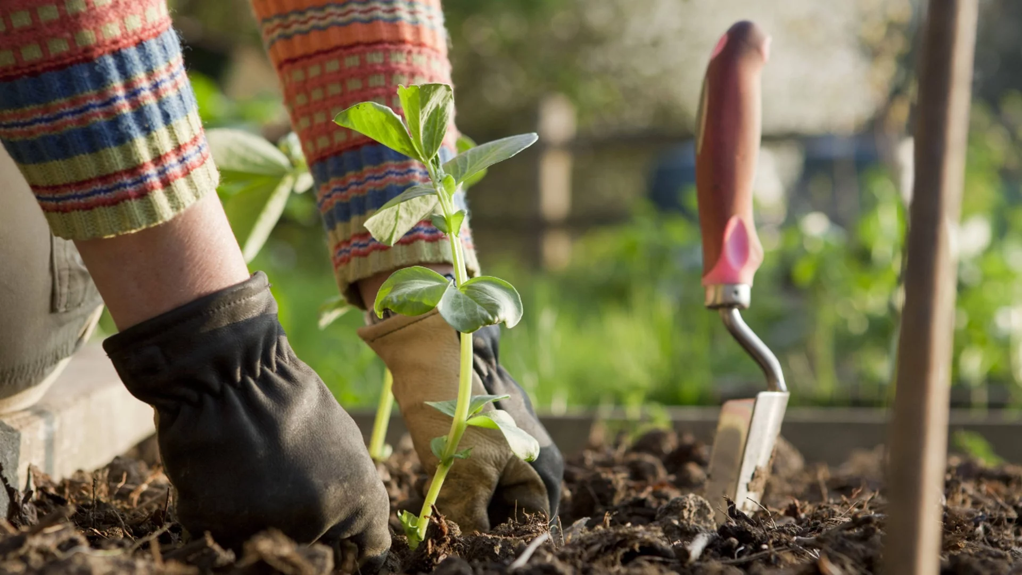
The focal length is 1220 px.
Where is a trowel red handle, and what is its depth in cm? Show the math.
Position in the image: (731, 155)
Edge pixels: (723, 284), (737, 24)
Size in the image = √((737 − 723)² + (284 − 24)²) = 260 px
Physical size ≈ 14.0 cm
Depth = focal length × physical size ÷ size in the image = 1220 × 14.0 ÷ 260 = 65.7 cm
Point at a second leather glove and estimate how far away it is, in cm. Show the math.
Position in the image: (492, 456)
Edge pixels: (397, 316), (549, 517)
Size in the image = √((549 − 397)² + (517 − 316)²) = 252 px
Physical size ≈ 12.8 cm
Depth = focal length × physical size ÷ size in the image = 1220 × 12.8 ÷ 252 = 62.0 cm
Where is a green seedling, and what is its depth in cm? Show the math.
Position in the image: (433, 285)
Edge pixels: (416, 88), (416, 547)
Size in the image = 547 − 88 = 459 px
Physical size ≈ 20.2 cm
Depth = focal length × physical size ÷ size in the image = 1220 × 20.2 ÷ 459 = 53.7 cm
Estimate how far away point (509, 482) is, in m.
0.620
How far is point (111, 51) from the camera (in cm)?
51.0
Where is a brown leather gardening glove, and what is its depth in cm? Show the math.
Position in the image: (250, 426)
Edge pixels: (156, 317), (375, 569)
Size in the image = √((375 − 156)² + (569 − 317)²) = 334 px
Physical size ≈ 14.4 cm
Depth = focal length × physical size ÷ size in the image = 1220 × 14.4 ÷ 334 = 52.6 cm
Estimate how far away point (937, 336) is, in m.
0.402
